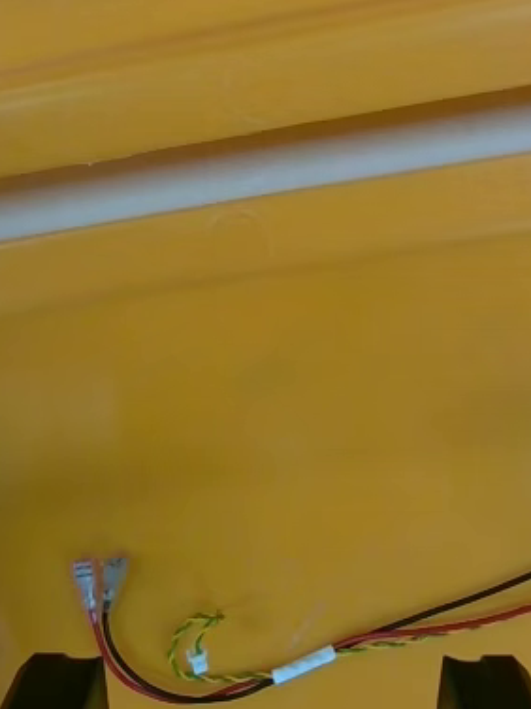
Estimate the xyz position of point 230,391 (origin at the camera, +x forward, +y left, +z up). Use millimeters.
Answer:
(220, 10, -11)

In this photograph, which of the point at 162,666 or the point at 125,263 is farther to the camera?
the point at 162,666

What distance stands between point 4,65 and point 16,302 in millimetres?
79

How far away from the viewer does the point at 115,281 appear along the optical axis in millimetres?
142

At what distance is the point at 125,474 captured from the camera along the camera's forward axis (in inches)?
9.16

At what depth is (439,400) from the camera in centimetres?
21.8

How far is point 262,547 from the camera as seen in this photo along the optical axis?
24.1 cm

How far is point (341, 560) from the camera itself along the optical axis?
0.793ft

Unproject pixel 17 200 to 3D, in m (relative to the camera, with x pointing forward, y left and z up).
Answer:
(0.199, 0.067, 0.041)

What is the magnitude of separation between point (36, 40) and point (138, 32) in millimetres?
26

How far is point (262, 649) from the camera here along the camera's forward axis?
0.843ft

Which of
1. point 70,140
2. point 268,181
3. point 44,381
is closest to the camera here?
point 70,140

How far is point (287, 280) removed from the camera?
0.676ft

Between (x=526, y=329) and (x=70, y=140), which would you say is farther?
(x=526, y=329)

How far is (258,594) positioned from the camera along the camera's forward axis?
24.8 cm

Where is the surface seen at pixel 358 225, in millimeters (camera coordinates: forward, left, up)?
(135, -17, 24)

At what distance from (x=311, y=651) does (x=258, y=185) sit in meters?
0.159

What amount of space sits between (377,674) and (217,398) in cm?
11.6

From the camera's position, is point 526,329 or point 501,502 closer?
point 526,329

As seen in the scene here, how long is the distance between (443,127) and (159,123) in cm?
8.7

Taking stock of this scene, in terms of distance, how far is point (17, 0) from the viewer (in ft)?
0.594

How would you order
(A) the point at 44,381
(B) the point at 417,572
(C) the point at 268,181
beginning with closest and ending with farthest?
1. (C) the point at 268,181
2. (A) the point at 44,381
3. (B) the point at 417,572
